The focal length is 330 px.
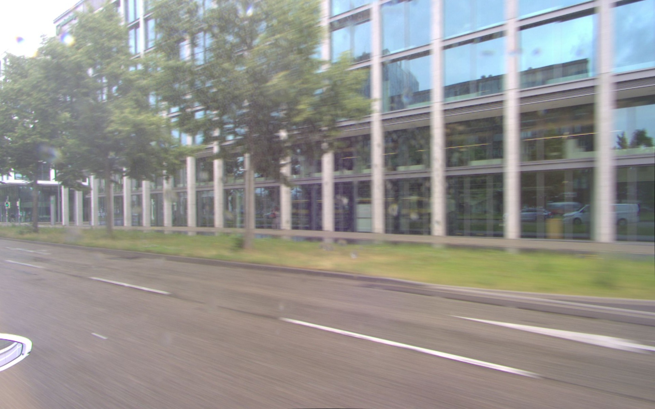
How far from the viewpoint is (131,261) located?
35.6ft

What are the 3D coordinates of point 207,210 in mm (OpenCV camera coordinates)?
(-11720, -18, 32624)

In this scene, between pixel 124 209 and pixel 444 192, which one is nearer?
pixel 444 192

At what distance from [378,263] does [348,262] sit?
32.1 inches

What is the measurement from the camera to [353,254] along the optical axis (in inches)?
448

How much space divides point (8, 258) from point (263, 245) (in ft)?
28.0

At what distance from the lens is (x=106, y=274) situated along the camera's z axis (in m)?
8.18

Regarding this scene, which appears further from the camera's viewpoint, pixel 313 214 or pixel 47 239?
pixel 313 214

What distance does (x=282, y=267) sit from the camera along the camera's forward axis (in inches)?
346

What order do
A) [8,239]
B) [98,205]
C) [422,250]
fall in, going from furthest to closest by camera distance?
[98,205], [8,239], [422,250]

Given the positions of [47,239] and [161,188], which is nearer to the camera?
[47,239]

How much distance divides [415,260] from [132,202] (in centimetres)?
3998

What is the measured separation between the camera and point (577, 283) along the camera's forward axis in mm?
6772

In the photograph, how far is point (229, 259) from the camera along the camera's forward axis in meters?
10.1

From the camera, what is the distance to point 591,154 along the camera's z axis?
59.8ft

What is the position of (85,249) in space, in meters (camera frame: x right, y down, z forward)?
(-10.29, 1.59, 14.23)

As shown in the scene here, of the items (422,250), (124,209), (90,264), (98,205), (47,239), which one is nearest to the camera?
(90,264)

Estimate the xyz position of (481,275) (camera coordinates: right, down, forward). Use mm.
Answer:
(3480, 1412, 7566)

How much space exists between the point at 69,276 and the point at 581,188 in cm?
2150

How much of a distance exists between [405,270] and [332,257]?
2.71 metres

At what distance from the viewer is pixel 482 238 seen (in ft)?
64.5

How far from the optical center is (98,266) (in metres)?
9.49

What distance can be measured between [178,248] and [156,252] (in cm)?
97
